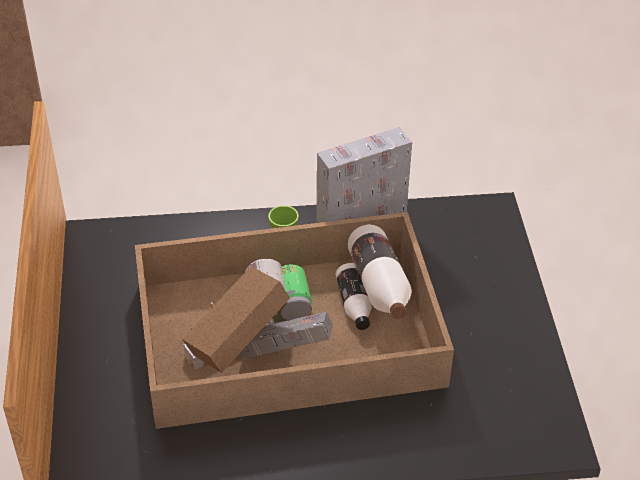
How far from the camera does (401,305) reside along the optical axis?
7.935ft

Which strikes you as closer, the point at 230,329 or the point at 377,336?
the point at 230,329

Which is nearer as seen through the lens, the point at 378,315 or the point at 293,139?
the point at 378,315

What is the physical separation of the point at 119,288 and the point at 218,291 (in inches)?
8.62

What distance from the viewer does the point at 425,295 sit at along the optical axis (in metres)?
2.559

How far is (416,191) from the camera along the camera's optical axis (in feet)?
13.968

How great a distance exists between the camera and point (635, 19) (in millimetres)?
5003

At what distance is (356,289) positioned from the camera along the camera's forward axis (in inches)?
102.73

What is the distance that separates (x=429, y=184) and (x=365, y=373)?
1.942 m

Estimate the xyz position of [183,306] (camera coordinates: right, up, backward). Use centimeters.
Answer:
(-29.6, -14.4, -264.8)

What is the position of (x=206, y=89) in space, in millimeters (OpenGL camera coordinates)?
(-433, 574, -4652)

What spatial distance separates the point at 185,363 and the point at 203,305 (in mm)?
164

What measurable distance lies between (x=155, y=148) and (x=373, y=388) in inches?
85.22

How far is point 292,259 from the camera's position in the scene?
2.717 meters

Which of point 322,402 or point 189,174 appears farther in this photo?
point 189,174

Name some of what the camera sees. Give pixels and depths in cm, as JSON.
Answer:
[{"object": "jar", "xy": [296, 293], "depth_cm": 258.1}]

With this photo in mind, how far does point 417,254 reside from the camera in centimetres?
260.2

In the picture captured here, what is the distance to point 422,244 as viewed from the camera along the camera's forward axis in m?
2.793
